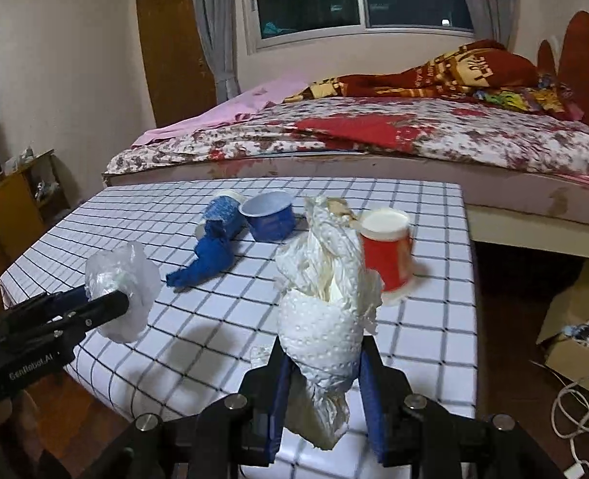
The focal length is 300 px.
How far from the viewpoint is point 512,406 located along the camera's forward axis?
1.590 feet

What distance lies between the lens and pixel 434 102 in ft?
3.246

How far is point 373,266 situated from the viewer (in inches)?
11.08

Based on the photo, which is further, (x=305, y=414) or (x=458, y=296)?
(x=458, y=296)

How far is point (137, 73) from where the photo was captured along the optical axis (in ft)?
7.833

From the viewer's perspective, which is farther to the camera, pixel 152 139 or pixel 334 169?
pixel 152 139

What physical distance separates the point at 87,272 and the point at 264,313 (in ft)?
0.617

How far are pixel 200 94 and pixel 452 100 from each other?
203.6 centimetres

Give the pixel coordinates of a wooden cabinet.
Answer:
(11, 214)

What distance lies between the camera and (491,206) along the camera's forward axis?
1.855 ft

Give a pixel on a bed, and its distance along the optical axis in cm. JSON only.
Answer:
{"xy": [415, 137], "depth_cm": 58.2}

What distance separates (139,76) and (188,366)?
319.2 centimetres

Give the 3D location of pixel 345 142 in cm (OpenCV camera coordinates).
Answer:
(11.2, -22.3, 64.7)

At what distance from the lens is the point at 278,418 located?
0.248 ft

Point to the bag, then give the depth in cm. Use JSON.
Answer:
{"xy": [125, 286], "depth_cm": 19.6}

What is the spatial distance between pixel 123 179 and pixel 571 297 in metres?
1.573

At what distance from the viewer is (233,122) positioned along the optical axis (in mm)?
1011

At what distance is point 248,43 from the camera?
6.451 ft

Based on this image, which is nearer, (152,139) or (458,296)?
(458,296)

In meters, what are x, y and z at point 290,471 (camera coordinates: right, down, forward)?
(-0.007, 0.168, 0.169)
